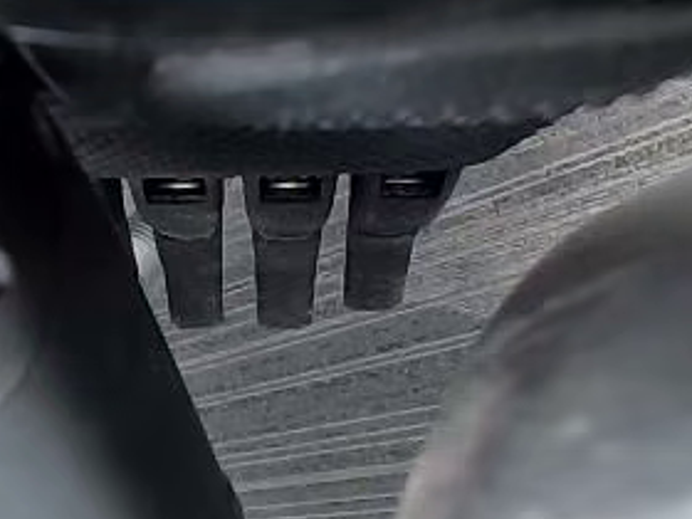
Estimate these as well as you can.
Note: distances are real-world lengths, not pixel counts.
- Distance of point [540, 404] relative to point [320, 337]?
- ~59.4 cm
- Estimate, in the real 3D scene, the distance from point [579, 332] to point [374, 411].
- ~58.4 cm
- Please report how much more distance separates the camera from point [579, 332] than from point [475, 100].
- ~4.7 cm
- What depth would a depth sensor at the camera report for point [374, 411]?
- ~68.3 cm
